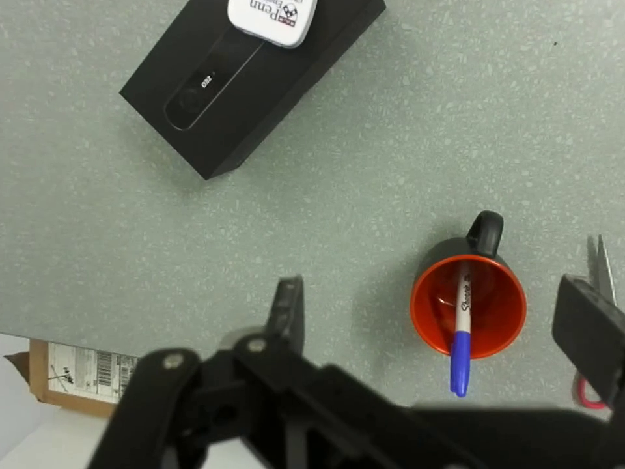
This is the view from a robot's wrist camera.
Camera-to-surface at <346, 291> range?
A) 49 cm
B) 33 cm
A)
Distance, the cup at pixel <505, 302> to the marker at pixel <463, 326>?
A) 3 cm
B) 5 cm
B)
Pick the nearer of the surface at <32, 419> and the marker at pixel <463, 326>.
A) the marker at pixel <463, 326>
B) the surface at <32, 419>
A)
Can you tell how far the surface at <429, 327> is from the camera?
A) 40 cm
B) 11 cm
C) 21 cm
A)
